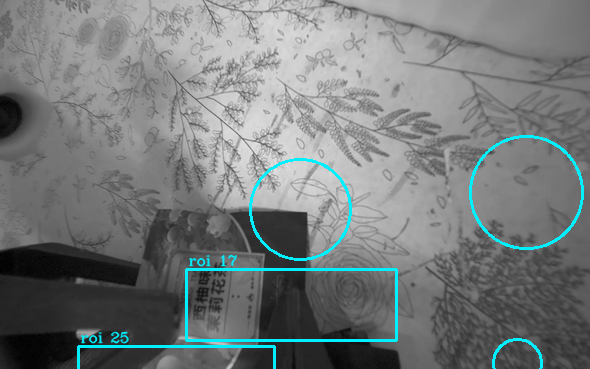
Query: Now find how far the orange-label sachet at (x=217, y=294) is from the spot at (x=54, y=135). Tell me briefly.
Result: approx 22.1 centimetres
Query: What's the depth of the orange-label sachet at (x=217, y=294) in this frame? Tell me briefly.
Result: About 9.8 centimetres.
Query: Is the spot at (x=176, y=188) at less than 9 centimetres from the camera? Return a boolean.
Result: false
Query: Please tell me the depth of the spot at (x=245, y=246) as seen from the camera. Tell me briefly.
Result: 10.4 centimetres, roughly.
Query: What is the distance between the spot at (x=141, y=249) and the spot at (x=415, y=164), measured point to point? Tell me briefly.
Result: Just about 17.3 centimetres.
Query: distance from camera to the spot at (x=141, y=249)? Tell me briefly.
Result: The camera is 14.0 centimetres from the spot at (x=141, y=249).
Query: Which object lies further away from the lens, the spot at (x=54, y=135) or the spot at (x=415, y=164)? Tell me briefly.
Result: The spot at (x=54, y=135) is deeper.
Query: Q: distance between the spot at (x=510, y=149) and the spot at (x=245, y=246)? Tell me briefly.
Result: I'd say 12.5 centimetres.
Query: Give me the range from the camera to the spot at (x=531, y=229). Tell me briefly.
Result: Roughly 8.3 centimetres.
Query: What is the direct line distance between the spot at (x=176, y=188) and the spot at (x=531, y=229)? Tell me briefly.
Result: Around 18.2 centimetres.
